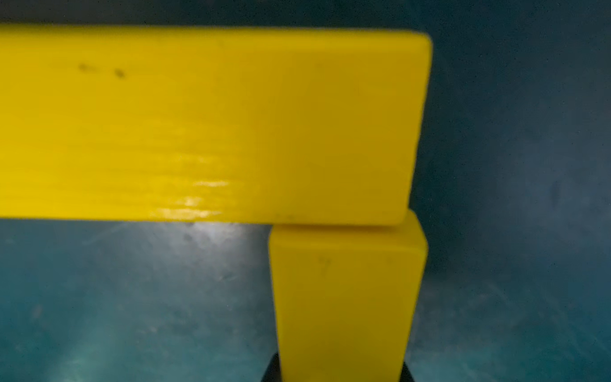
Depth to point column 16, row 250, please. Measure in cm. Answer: 8.0
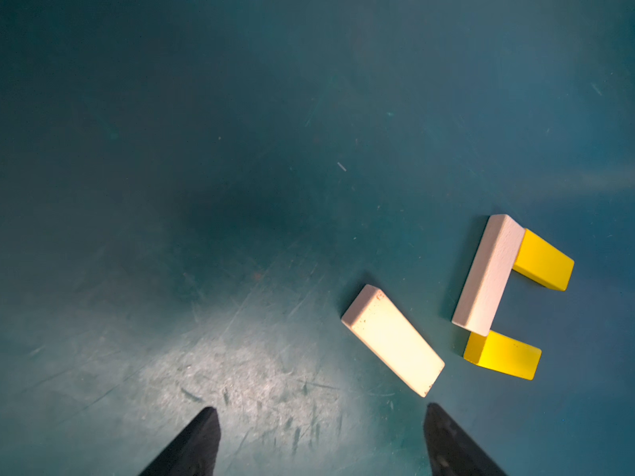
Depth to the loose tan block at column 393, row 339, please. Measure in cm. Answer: 17.0
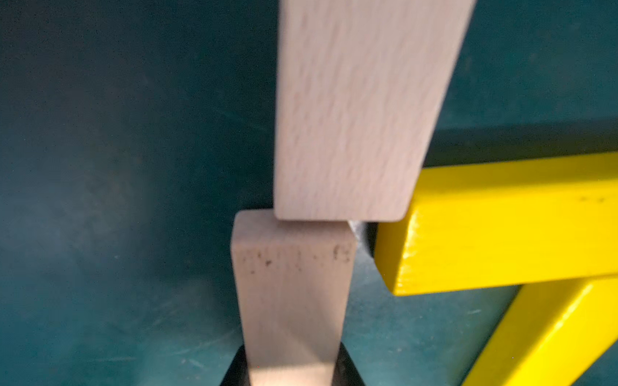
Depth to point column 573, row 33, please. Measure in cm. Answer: 5.4
